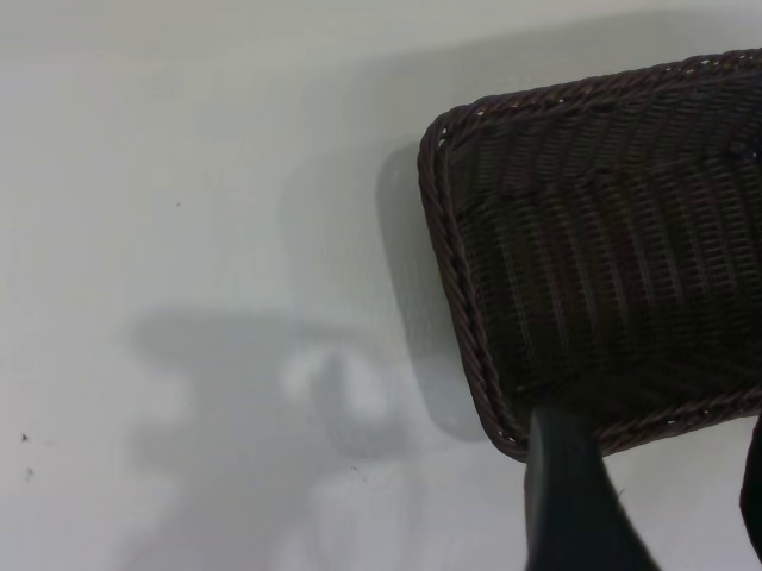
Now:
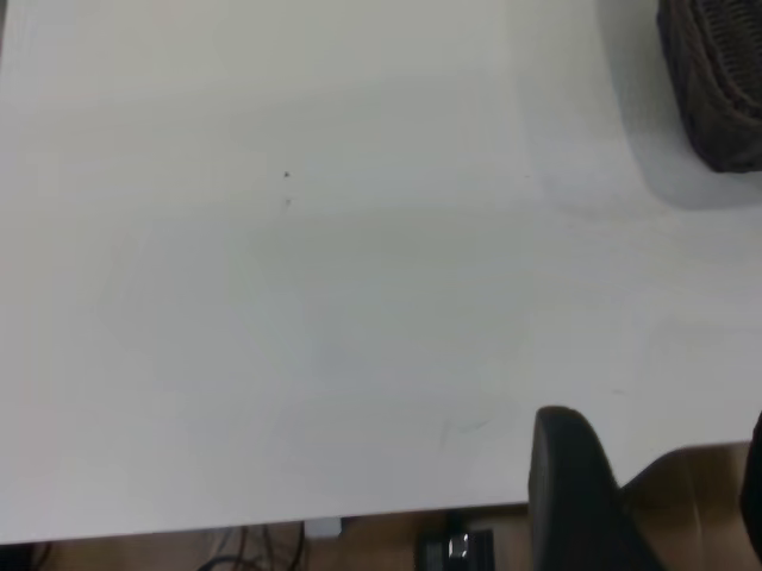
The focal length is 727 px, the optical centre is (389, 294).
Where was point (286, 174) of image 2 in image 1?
[24, 436]
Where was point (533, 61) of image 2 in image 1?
[312, 276]
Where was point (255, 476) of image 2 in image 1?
out of view
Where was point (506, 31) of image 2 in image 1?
[280, 238]
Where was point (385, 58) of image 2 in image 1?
[138, 276]
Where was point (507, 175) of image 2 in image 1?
[287, 421]
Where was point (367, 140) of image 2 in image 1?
[122, 387]
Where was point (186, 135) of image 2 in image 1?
out of view
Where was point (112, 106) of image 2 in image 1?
out of view
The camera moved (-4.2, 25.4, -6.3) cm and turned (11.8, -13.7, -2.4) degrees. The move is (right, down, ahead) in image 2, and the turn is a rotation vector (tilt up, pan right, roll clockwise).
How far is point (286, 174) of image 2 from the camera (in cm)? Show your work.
In image 1: (24, 436)
Lens distortion: small
With the camera's turn undone = (24, 436) rotated by (-11.8, 13.7, 2.4) degrees = (199, 569)
Shift in y = 569 - 174 = 395 px
Pixels from centre = 569 - 294 = 275 px
Depth = (focal length * move down - pixels from centre * move ahead) / shift = (727 * 25.4 - 275 * (-6.3)) / 395 = (18465.8 - (-1732.5)) / 395 = 20198.3 / 395 = 51.1 cm
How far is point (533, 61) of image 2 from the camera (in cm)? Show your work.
In image 1: (312, 276)
Lens distortion: small
With the camera's turn undone = (312, 276) rotated by (-11.8, 13.7, 2.4) degrees = (485, 428)
Shift in y = 428 - 61 = 367 px
Pixels from centre = 428 - 294 = 134 px
Depth = (focal length * move down - pixels from centre * move ahead) / shift = (727 * 25.4 - 134 * (-6.3)) / 367 = (18465.8 - (-844.2)) / 367 = 19310 / 367 = 52.6 cm
